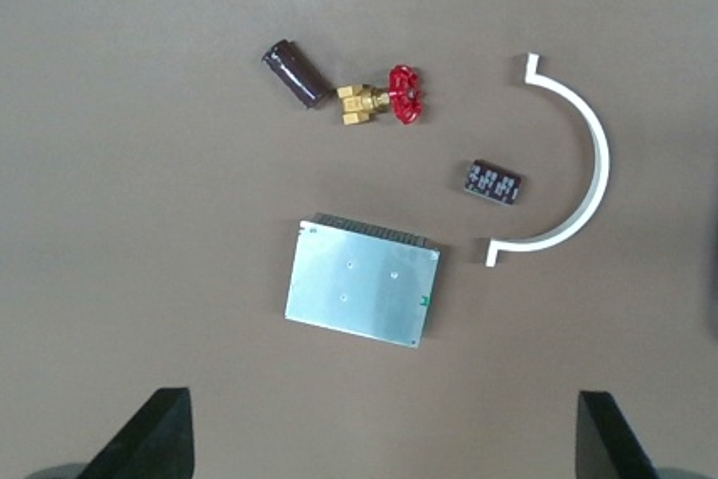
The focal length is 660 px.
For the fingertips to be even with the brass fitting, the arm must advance 430 millimeters.
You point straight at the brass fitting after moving 47 millimeters to the left and 95 millimeters up.
